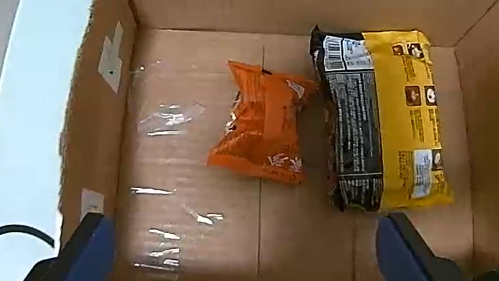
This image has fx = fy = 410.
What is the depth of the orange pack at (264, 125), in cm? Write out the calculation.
Actual span ~ 8.0 cm
Edges: (253, 175), (276, 73)
Span in the image = sqrt((276 - 253)**2 + (175 - 73)**2) = 105 px
Distance from the camera = focal length * actual span / span in the image = 410 * 8.0 / 105 = 31.2 cm
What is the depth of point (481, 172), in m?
0.317
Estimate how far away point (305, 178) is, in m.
0.328
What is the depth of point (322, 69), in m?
0.327
